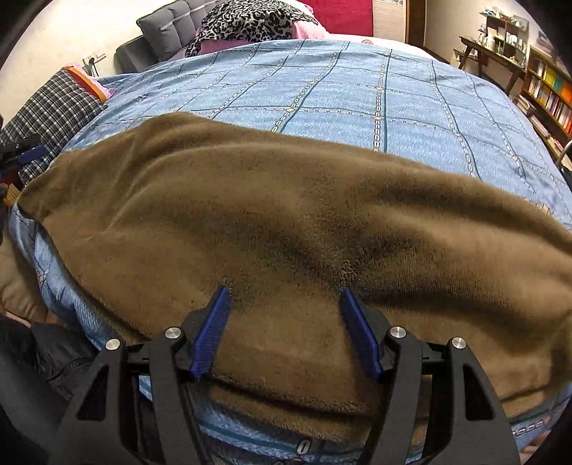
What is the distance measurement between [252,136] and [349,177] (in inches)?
4.08

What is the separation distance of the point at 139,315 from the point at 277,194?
121 mm

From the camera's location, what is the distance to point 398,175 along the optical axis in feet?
0.420

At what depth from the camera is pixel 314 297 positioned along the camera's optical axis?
0.386ft

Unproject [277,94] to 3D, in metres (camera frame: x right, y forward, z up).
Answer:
(-0.010, 0.333, 0.245)

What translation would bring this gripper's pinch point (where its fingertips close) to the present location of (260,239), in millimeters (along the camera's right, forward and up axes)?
(-15, 3, 33)

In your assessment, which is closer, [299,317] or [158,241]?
[299,317]

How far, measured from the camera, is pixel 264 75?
406 millimetres

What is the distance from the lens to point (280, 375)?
91 mm

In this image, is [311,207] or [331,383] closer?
[331,383]

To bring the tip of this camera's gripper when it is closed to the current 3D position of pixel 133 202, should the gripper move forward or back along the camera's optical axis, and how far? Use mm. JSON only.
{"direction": "forward", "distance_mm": 36}

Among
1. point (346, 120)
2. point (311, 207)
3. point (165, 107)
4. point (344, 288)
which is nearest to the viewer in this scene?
point (344, 288)

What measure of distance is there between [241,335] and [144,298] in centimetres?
7.1

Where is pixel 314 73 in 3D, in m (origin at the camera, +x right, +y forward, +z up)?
(0.068, 0.383, 0.348)

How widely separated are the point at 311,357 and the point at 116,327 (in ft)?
0.463

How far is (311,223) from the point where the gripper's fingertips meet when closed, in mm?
46

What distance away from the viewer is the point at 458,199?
4.51 inches

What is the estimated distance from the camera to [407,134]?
23.0 centimetres

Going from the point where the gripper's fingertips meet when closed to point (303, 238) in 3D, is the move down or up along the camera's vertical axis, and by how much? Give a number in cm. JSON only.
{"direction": "up", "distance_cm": 3.4}

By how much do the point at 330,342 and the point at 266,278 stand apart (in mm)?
52

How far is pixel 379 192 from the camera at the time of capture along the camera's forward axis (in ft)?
0.424

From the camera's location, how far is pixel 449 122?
242mm

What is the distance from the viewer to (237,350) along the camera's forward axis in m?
0.101

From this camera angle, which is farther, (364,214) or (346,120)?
(346,120)

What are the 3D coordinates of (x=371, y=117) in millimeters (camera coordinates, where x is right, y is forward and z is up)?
(124, 260, 163)

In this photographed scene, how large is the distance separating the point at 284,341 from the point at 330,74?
48.8cm

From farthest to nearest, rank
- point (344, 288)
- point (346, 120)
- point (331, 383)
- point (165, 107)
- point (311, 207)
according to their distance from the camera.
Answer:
point (165, 107) > point (346, 120) > point (311, 207) > point (344, 288) > point (331, 383)
